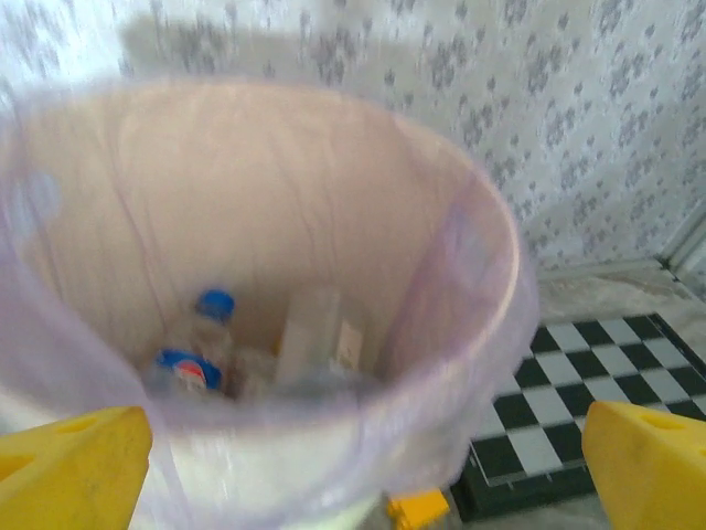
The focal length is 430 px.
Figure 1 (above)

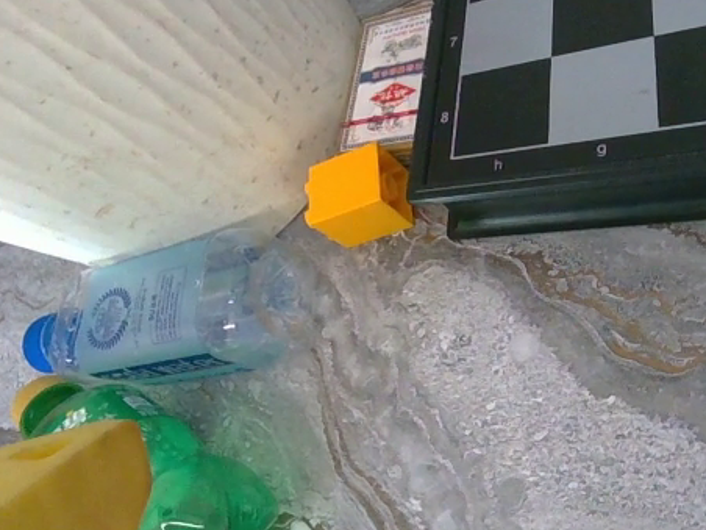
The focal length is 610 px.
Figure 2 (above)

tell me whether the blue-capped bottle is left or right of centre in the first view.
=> Left.
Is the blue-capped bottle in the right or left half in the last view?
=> Left.
